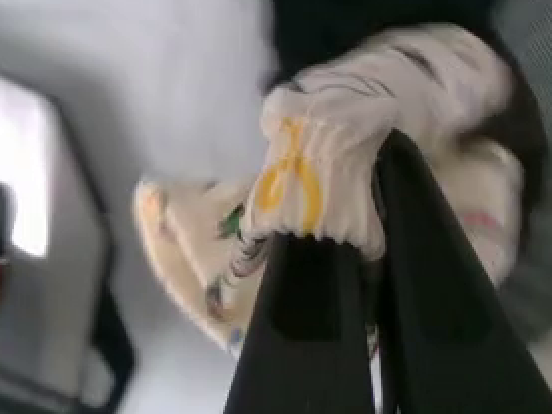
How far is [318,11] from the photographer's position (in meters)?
0.459

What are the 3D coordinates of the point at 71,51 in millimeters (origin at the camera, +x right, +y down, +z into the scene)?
(-270, -206, 848)

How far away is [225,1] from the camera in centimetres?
87.9

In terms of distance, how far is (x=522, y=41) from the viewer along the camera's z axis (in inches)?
29.89

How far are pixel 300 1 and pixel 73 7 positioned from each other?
48.6 centimetres

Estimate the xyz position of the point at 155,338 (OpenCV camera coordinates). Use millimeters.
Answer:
(-163, 176, 901)

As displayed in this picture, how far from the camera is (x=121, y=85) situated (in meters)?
0.865

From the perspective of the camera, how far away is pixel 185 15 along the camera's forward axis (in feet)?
2.855

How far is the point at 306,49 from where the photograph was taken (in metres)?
0.482

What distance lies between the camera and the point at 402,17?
0.452 m

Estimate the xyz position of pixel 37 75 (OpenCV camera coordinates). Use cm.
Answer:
(-31.0, -17.2, 83.8)

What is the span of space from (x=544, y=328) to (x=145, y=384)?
52.3 centimetres

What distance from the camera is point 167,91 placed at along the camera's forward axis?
878 mm

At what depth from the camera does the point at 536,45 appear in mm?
741
